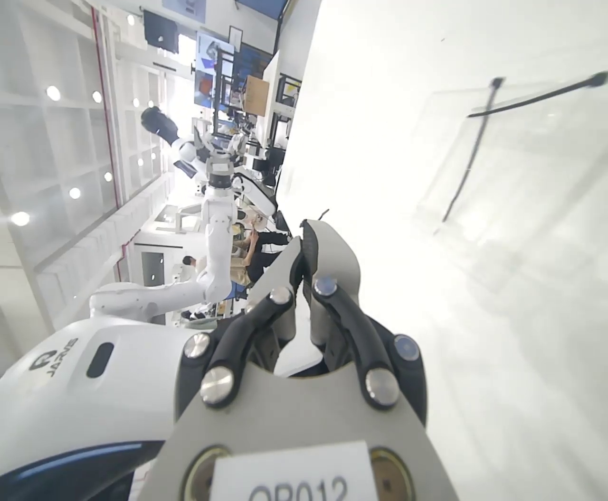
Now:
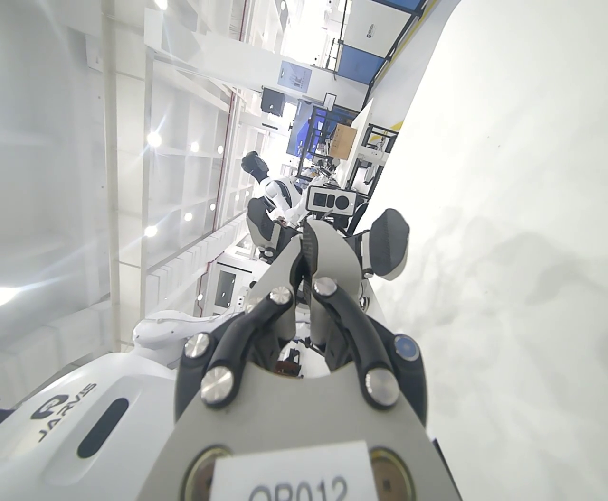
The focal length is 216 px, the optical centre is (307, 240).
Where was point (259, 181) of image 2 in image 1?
[170, 143]
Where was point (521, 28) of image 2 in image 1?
[352, 43]
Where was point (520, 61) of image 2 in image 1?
[350, 70]
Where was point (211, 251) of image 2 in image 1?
[122, 232]
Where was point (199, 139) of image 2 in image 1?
[58, 81]
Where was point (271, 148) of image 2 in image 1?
[174, 96]
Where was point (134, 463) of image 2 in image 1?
[137, 372]
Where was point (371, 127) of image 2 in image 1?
[284, 77]
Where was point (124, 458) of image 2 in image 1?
[128, 371]
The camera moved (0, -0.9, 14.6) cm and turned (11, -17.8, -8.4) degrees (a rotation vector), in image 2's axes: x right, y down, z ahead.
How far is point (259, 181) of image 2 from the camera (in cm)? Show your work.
In image 1: (170, 143)
Lens distortion: small
Corrected for the turn = (170, 143) rotated by (-11, 17.8, 8.4) degrees = (266, 187)
Parallax in x = 266 − 259 = 7 px, too small to triangulate
Depth ≈ 188.1 cm
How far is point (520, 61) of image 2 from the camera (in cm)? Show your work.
In image 1: (350, 70)
Lens distortion: small
Corrected for the turn = (350, 70) rotated by (-11, 17.8, 8.4) degrees = (439, 125)
Parallax in x = 439 − 520 = -81 px
Pixels from centre = 439 − 307 = 132 px
Depth = (focal length × move right − pixels from centre × move ahead) ÷ parallax = (216 × 0 − 132 × 14.6) ÷ (-81) = (0 − 1927.2) ÷ (-81) = -1927.2 ÷ (-81) = 23.8 cm
